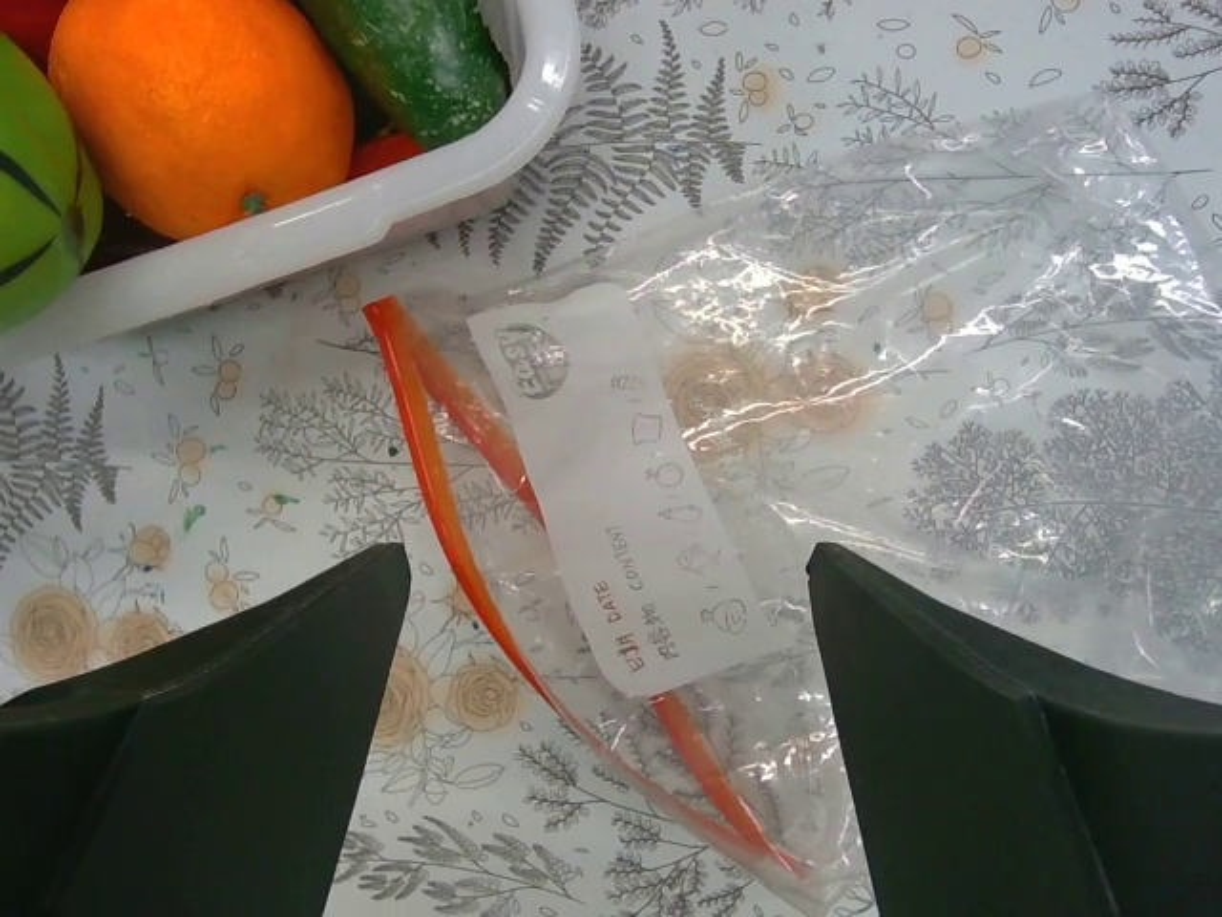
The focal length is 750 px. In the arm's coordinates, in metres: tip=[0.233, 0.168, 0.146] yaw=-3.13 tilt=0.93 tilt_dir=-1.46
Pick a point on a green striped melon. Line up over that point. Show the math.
Green striped melon: at (48, 182)
Going straight down, the gripper lands at: (658, 537)
Gap right in the picture ≈ -0.123 m
Gap up in the picture ≈ 0.083 m
Picture right, in the arm's axes = (cos(yaw), sin(yaw)) = (cos(-3.13), sin(-3.13)) = (-1.000, -0.012)
Picture up, in the arm's axes = (-sin(yaw), cos(yaw)) = (0.012, -1.000)
Move = gap right × picture right + gap up × picture up = -0.123 × (-1.000, -0.012) + 0.083 × (0.012, -1.000) = (0.124, -0.082) m
Goal = tip + move = (0.233, 0.168) + (0.124, -0.082) = (0.357, 0.086) m
Distance to move = √(0.124² + (-0.082)²) = 0.149 m
Lined up before the move (within 0.02 m)? 0.149 ≥ 0.02, so no
